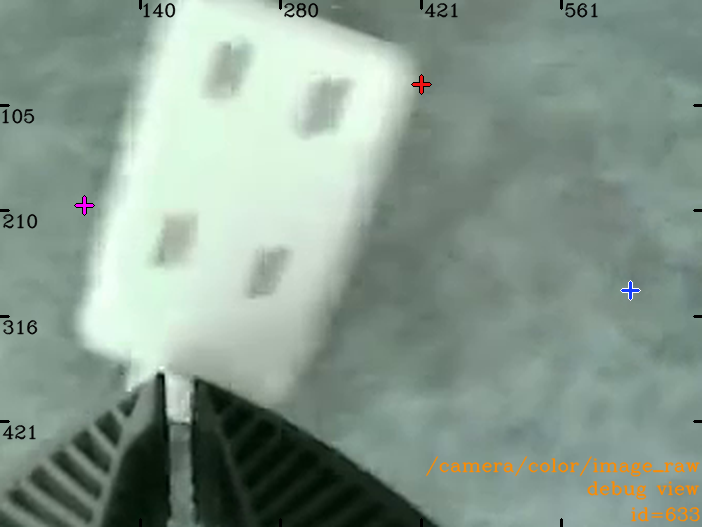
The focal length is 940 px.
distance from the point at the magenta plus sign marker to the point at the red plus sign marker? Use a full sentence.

The 3D distance between the point at the magenta plus sign marker and the point at the red plus sign marker comes to 5.0 cm.

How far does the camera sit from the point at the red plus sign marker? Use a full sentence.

The point at the red plus sign marker sits 13.0 cm from the camera.

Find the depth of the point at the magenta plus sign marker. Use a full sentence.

Looking through the camera, the point at the magenta plus sign marker is about 12.9 cm away.

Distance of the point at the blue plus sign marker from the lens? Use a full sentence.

The estimated depth of the point at the blue plus sign marker from the camera is 13.8 cm.

